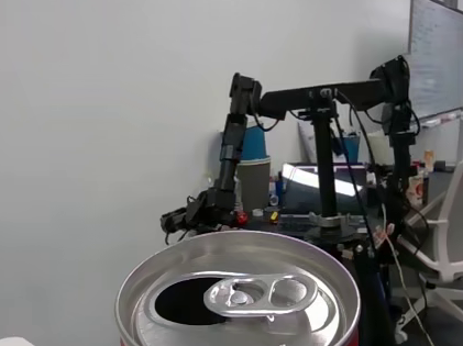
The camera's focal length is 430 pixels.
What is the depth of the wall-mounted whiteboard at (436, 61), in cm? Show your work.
Physical size ≈ 88.9 cm
Edge pixels: (432, 116), (441, 2)
Size in the image = √((441 − 432)² + (116 − 2)²) = 114 px
Distance from the camera = focal length × physical size ÷ size in the image = 430 × 88.9 ÷ 114 = 335.3 cm
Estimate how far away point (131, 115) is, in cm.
164.4
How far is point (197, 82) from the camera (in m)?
1.892
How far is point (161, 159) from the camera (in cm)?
177.7
